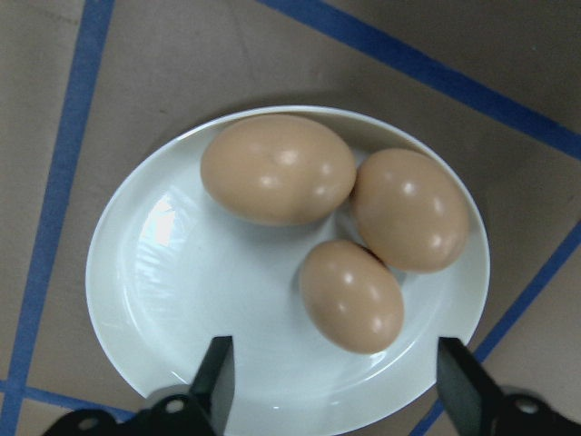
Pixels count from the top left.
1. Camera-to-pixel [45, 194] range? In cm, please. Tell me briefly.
The z-distance from the camera to pixel [45, 194] is 18.6 cm.
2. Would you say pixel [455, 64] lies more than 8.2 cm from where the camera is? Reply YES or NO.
YES
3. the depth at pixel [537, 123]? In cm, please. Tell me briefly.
From where the picture was taken, pixel [537, 123] is about 18.6 cm away.
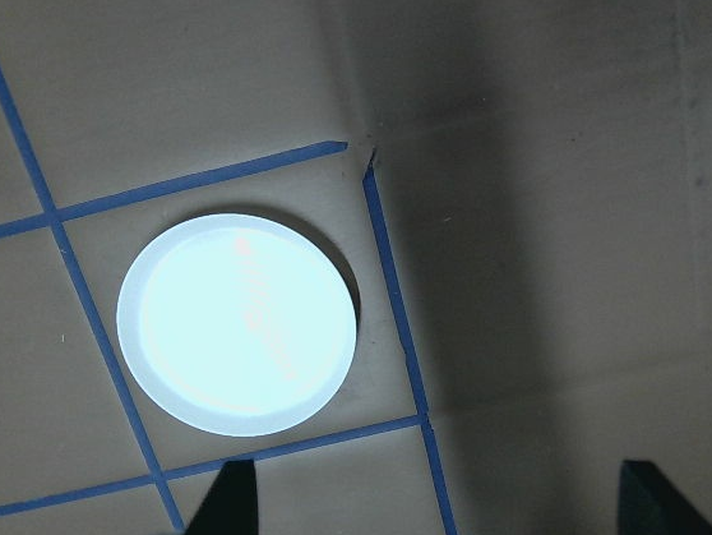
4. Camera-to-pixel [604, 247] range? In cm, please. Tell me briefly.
The z-distance from the camera to pixel [604, 247] is 44.7 cm.
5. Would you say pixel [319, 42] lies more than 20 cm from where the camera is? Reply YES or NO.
YES
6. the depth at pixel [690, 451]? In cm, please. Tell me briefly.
From where the picture was taken, pixel [690, 451] is about 49.4 cm away.
